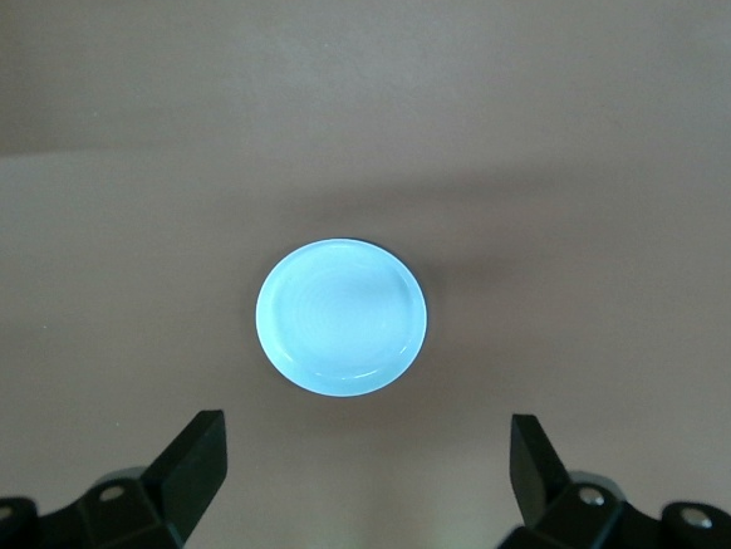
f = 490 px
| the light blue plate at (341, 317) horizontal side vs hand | left |
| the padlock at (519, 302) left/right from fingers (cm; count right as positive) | no padlock visible |
